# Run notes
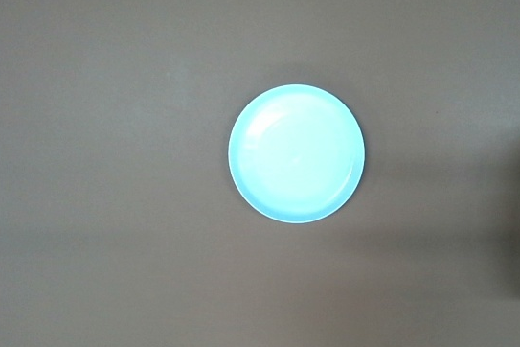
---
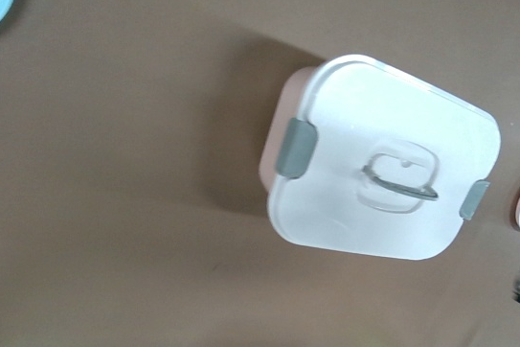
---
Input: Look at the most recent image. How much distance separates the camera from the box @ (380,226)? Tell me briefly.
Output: Roughly 52.3cm.
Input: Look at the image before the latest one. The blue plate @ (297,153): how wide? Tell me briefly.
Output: About 18.7cm, judging by the image.
